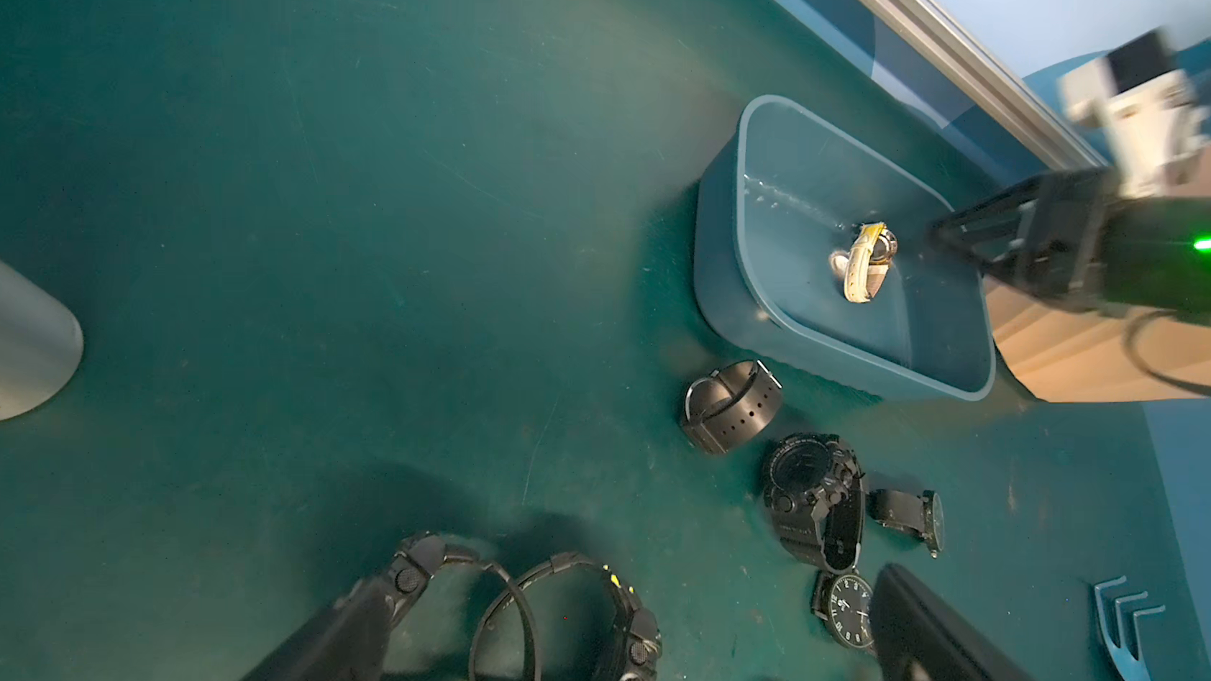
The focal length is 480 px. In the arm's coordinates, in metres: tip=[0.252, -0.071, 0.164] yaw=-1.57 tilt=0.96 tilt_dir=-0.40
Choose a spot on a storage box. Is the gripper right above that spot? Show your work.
Storage box: pixel (723, 256)
Spot straight below the gripper: (466, 525)
Gap right in the picture ≈ 0.117 m
Gap up in the picture ≈ 0.131 m
Picture right, in the arm's axes = (cos(yaw), sin(yaw)) = (cos(-1.57), sin(-1.57)) = (0.001, -1.000)
Picture up, in the arm's axes = (-sin(yaw), cos(yaw)) = (1.000, 0.001)
Move = gap right × picture right + gap up × picture up = 0.117 × (0.001, -1.000) + 0.131 × (1.000, 0.001) = (0.131, -0.117) m
Target = tip + move = (0.252, -0.071) + (0.131, -0.117) = (0.383, -0.188) m
Length of the move = √(0.131² + (-0.117)²) = 0.176 m
Lined up (within 0.02 m)? 0.176 ≥ 0.02, so no
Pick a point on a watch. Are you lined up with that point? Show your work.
Watch: pixel (866, 263)
Spot straight below the gripper: (466, 525)
Gap right in the picture ≈ 0.273 m
Gap up in the picture ≈ 0.168 m
Picture right, in the arm's axes = (cos(yaw), sin(yaw)) = (cos(-1.57), sin(-1.57)) = (0.001, -1.000)
Picture up, in the arm's axes = (-sin(yaw), cos(yaw)) = (1.000, 0.001)
Move = gap right × picture right + gap up × picture up = 0.273 × (0.001, -1.000) + 0.168 × (1.000, 0.001) = (0.168, -0.273) m
Target = tip + move = (0.252, -0.071) + (0.168, -0.273) = (0.420, -0.344) m
Length of the move = √(0.168² + (-0.273)²) = 0.321 m
Lined up (within 0.02 m)? 0.321 ≥ 0.02, so no
